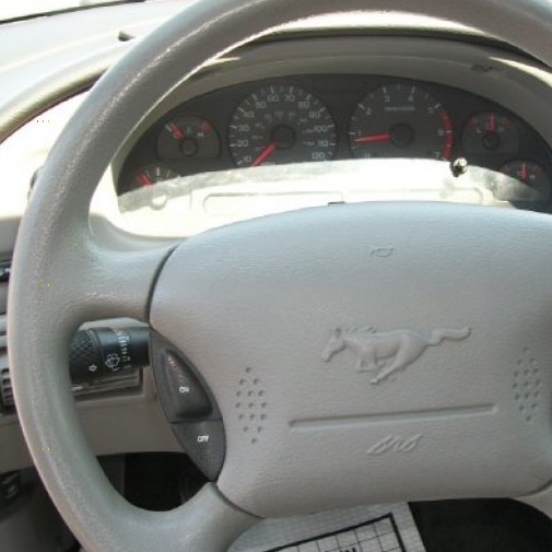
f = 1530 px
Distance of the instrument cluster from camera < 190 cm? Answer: yes
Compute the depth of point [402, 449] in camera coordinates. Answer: 104.2 cm
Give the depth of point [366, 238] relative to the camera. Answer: 103.5 cm
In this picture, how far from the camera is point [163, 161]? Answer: 127.8 cm
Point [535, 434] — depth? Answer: 106.2 cm
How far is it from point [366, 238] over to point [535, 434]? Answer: 18.0 cm
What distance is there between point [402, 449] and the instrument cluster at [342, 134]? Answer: 36.2 cm
